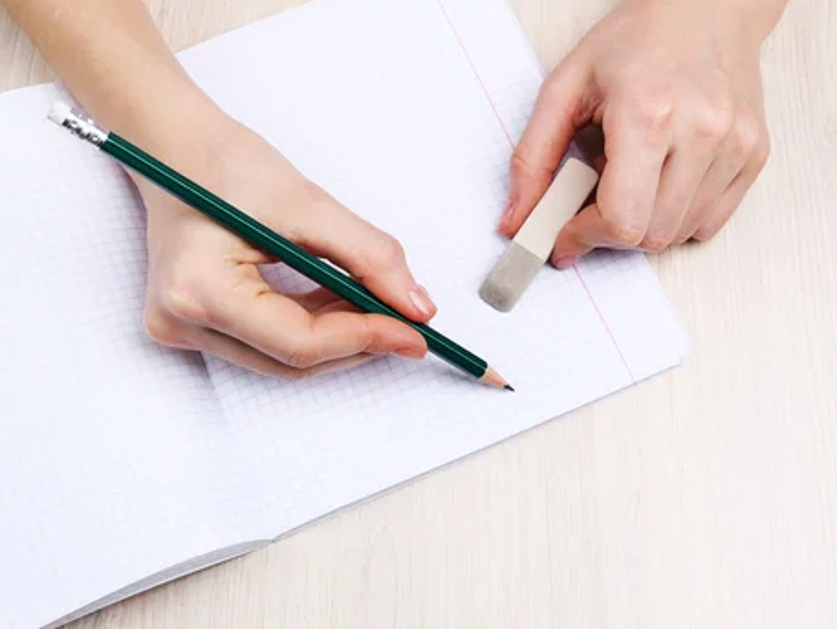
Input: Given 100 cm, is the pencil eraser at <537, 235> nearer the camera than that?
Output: Yes
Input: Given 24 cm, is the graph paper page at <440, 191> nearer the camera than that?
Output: No
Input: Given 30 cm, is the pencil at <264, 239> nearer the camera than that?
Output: No
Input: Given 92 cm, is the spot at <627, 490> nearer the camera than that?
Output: Yes
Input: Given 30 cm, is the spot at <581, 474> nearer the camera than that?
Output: No
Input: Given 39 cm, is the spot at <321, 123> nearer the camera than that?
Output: No
